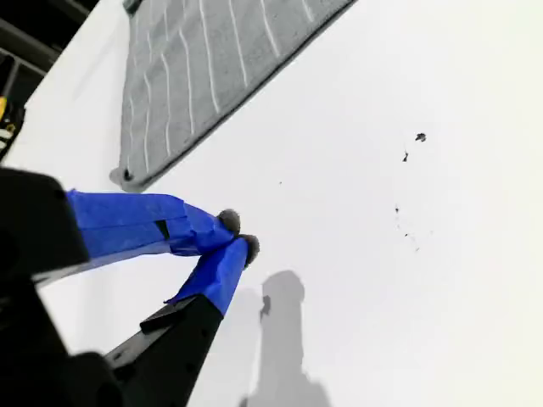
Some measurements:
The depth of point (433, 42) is 151 millimetres.
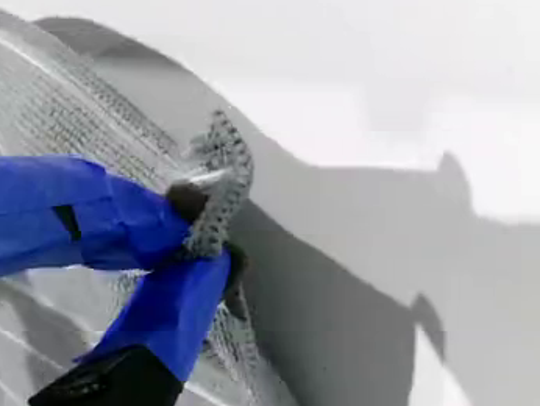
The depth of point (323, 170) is 188 millimetres.
